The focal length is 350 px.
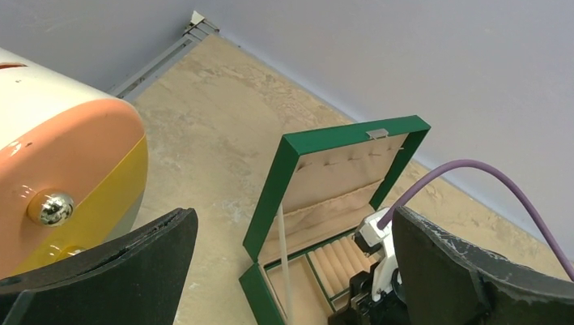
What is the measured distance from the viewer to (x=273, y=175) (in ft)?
1.151

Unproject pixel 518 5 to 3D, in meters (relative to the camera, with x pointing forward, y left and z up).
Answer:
(0.538, -0.382, 0.259)

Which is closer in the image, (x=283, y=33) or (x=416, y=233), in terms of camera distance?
(x=416, y=233)

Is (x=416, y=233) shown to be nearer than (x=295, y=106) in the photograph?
Yes

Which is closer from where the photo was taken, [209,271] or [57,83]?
[57,83]

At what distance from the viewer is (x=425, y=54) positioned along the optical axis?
0.642 m

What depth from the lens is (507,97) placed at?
2.107 feet

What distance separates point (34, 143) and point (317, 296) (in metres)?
0.350

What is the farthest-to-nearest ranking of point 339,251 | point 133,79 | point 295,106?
1. point 295,106
2. point 133,79
3. point 339,251

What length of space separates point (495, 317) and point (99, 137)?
9.66 inches

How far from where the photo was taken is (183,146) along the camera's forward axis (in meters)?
0.535

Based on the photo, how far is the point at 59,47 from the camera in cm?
42.8

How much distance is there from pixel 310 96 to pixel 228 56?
0.187 m

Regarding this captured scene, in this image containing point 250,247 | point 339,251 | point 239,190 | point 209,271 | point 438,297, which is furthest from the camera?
point 239,190

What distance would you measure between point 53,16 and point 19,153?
0.936 feet

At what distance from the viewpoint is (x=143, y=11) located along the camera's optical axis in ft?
1.825

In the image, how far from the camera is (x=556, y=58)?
1.870 feet

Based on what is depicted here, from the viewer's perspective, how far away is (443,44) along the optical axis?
2.033ft

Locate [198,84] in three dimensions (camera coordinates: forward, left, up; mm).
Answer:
(623, 154, 137)

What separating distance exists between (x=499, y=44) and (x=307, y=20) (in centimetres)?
35.7

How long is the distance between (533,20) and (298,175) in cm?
50.3

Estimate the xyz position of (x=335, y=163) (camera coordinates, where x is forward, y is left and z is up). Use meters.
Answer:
(0.404, -0.057, -0.001)

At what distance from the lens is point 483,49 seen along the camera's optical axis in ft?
1.968
